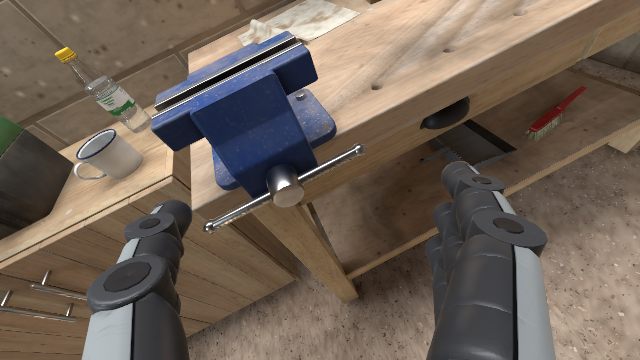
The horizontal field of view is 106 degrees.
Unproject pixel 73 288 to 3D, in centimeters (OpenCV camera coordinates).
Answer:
(-60.6, 26.7, 59.6)

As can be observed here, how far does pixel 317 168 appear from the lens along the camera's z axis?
8.52 inches

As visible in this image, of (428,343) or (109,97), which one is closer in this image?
(109,97)

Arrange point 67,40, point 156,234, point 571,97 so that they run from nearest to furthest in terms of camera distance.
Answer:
point 156,234 < point 67,40 < point 571,97

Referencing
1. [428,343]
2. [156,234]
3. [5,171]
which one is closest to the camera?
[156,234]

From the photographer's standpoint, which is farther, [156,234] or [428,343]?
[428,343]

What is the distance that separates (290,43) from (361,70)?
196 millimetres

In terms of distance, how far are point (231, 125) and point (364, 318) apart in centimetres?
98.7

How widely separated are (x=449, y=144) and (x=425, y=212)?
1.133 ft

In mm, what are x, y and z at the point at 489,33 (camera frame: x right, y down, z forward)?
(244, -211, 349)

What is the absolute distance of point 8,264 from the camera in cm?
48.8

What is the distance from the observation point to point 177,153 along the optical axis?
57.5 cm

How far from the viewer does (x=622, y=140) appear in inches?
40.38

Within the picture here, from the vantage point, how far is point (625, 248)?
0.85 m

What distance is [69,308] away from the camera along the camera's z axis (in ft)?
2.02

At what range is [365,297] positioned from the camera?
99.8 cm

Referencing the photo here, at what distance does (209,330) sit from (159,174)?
0.92m

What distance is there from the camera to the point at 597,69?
1347 millimetres

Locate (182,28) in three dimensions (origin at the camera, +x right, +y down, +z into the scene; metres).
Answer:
(-0.382, -0.420, 0.673)

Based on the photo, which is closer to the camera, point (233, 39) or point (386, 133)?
point (386, 133)

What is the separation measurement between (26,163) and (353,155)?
0.77 meters

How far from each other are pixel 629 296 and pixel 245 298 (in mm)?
1315

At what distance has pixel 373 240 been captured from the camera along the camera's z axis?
34.35 inches
